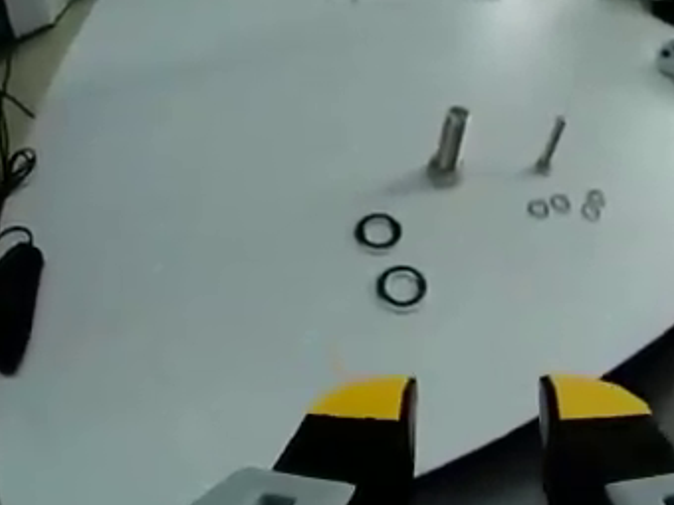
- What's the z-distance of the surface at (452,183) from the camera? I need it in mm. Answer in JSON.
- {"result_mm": 345}
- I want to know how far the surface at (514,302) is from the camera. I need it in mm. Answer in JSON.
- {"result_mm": 280}
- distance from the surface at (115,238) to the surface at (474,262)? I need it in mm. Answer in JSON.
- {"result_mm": 299}
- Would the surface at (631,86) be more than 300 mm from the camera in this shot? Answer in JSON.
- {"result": true}
